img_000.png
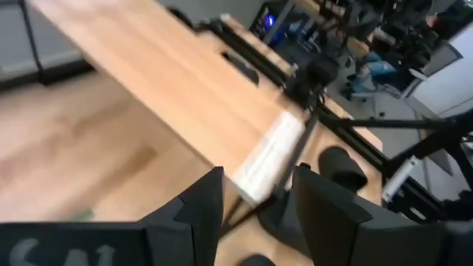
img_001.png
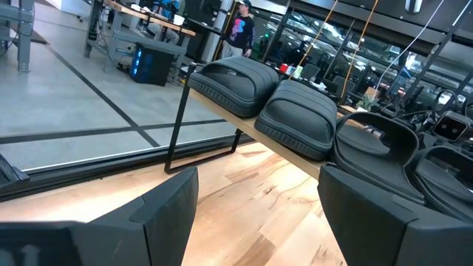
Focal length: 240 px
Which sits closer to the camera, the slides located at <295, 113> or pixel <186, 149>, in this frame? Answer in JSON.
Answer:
{"value": "slides located at <295, 113>"}
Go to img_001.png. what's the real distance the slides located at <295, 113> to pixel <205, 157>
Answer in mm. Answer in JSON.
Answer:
{"value_mm": 254}
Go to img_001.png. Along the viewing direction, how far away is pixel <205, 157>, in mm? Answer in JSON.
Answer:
{"value_mm": 476}
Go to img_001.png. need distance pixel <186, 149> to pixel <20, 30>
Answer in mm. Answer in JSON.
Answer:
{"value_mm": 2972}
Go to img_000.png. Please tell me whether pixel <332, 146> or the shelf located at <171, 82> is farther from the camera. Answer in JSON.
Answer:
{"value": "pixel <332, 146>"}
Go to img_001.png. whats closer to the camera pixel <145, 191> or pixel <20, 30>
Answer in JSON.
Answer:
{"value": "pixel <145, 191>"}
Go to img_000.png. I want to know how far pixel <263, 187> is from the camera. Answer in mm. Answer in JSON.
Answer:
{"value_mm": 297}
